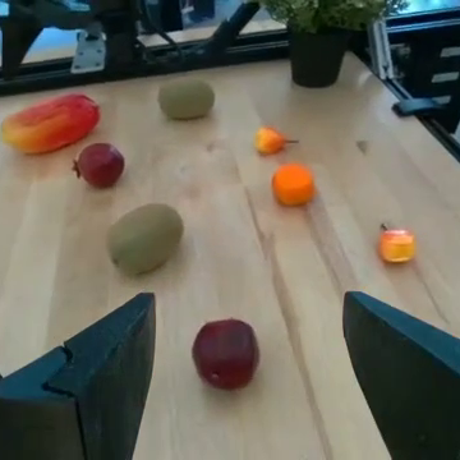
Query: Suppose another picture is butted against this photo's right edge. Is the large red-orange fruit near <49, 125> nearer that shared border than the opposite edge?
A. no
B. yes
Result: A
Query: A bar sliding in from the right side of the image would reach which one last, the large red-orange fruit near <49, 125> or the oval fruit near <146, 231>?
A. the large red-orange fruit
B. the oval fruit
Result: A
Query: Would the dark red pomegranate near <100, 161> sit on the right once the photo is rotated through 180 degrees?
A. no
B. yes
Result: B
